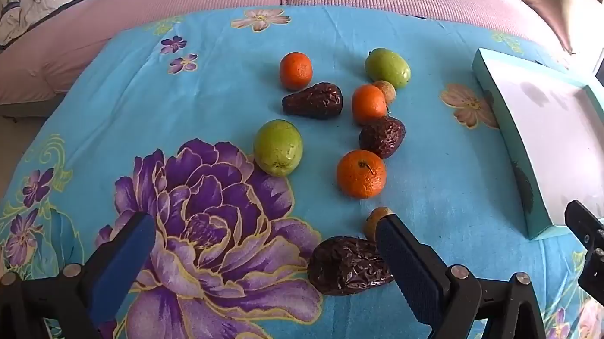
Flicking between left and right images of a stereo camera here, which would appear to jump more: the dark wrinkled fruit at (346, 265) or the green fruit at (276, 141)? the dark wrinkled fruit
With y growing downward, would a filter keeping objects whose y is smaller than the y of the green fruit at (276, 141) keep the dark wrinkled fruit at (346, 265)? no
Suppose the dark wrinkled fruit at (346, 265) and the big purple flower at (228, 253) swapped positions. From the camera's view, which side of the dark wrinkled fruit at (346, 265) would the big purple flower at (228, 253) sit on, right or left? right
